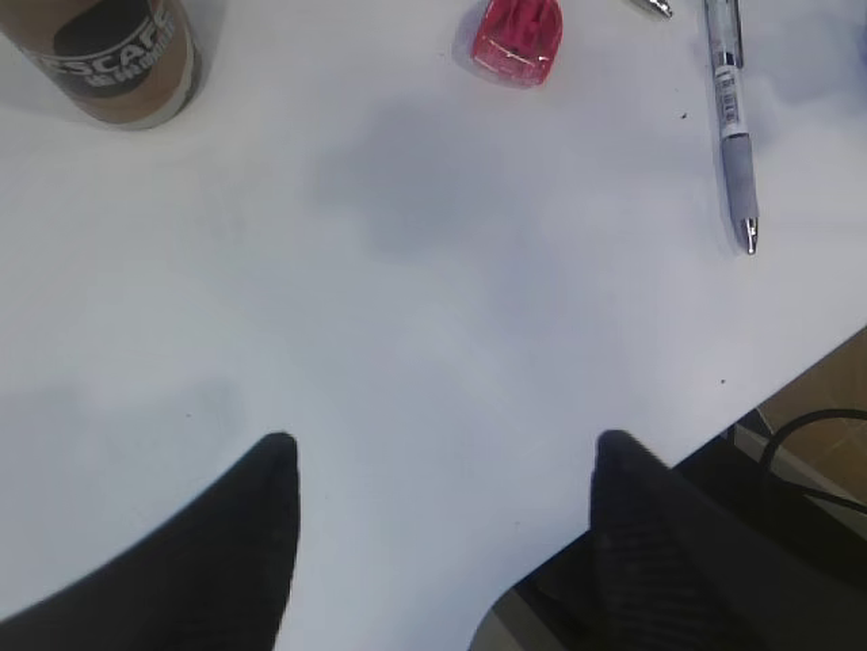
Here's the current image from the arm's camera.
The pink pencil sharpener is at a depth of 0.298 metres.
In the plane normal to the approach direction, the tool must move to align with the pink pencil sharpener by 0.032 metres right and 0.078 metres up.
